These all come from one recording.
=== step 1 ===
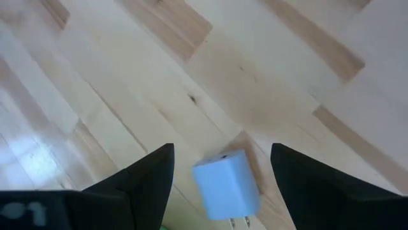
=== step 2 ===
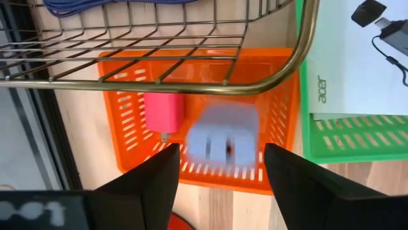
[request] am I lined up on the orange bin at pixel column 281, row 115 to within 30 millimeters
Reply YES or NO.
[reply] NO
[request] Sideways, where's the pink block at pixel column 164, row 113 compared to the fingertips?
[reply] 49 millimeters left
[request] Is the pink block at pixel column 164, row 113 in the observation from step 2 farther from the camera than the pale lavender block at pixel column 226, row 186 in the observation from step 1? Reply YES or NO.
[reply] YES
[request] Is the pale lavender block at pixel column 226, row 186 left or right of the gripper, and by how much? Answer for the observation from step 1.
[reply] 5 millimeters right
